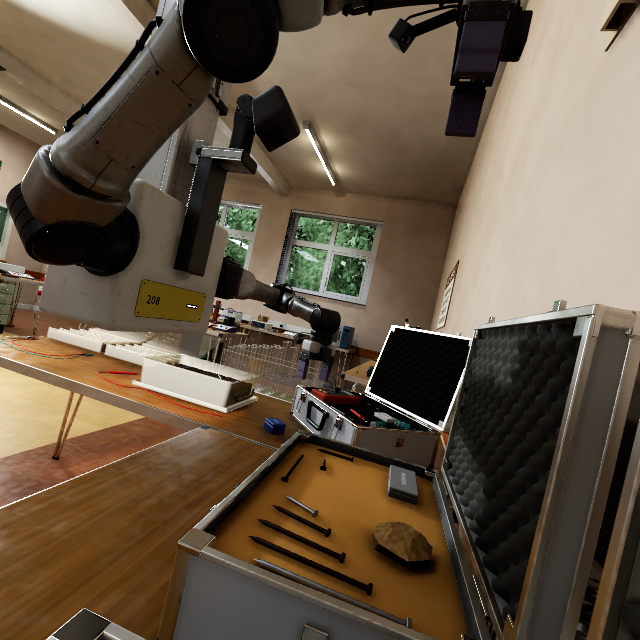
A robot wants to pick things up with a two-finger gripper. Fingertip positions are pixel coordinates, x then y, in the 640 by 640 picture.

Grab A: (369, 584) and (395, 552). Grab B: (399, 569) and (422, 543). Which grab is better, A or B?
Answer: B

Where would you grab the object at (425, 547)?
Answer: [[368, 530], [432, 570]]

